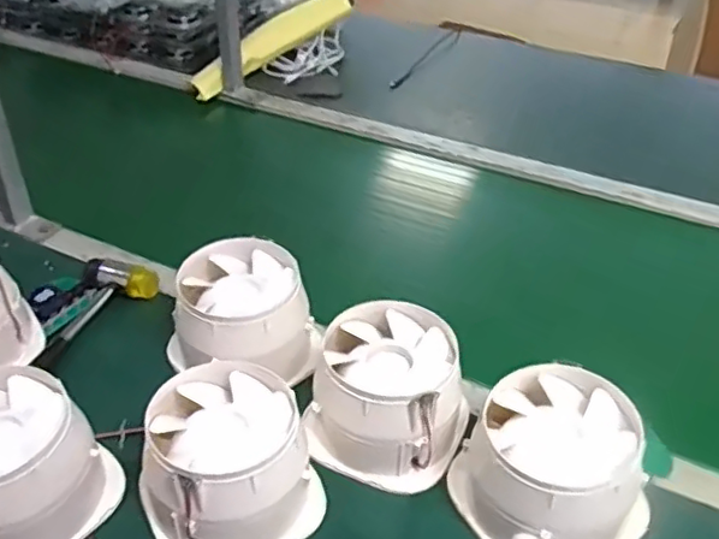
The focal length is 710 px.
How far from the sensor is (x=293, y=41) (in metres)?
1.188

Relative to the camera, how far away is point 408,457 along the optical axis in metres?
0.581

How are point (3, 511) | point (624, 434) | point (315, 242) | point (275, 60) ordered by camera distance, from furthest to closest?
point (315, 242) > point (275, 60) > point (624, 434) > point (3, 511)

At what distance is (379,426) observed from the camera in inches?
23.12

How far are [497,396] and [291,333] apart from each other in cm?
19.7

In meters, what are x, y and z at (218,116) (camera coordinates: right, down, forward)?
(-0.224, -0.241, 1.139)

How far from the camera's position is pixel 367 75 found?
117.6 centimetres

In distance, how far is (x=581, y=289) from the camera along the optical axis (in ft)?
3.197

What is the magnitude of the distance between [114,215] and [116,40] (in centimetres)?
28.7

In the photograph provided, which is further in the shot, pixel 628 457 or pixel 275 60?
pixel 275 60

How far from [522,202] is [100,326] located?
58.0 cm

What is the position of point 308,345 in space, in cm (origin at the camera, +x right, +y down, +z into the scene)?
(-4.9, 7.3, 67.5)

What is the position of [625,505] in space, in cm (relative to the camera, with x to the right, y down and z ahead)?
(19.5, 17.3, 52.0)

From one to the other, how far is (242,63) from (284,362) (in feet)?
1.994

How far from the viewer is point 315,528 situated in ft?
1.842

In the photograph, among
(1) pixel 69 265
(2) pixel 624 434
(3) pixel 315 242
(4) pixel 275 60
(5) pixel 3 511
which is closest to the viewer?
(5) pixel 3 511

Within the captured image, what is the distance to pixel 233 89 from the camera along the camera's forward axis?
1.089 metres

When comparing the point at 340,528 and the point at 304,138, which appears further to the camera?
the point at 304,138

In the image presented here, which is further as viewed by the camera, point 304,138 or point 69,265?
point 304,138

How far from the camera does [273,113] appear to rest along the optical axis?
110.8 centimetres

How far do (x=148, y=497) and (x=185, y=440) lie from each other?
0.051 meters

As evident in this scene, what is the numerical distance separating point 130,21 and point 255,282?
695 mm

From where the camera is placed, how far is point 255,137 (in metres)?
1.191
